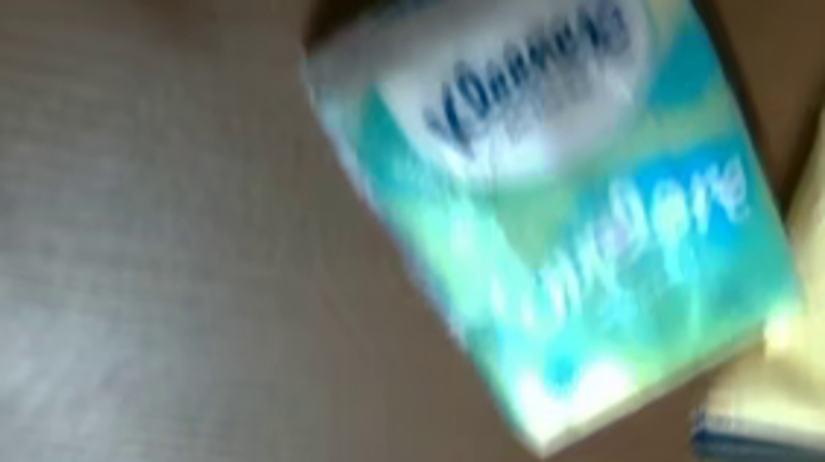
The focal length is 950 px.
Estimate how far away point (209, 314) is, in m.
0.17
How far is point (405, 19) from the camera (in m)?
0.13
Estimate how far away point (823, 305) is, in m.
0.17
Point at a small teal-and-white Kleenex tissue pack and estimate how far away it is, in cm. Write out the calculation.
Position in the image: (522, 92)
Opposite edges: (410, 260), (724, 78)
Apparent size = sqrt((724 - 410)**2 + (260 - 78)**2) = 363 px
True size ~ 5.0 cm
Distance from the camera = focal length * true size / apparent size = 950 * 5.0 / 363 = 13.1 cm
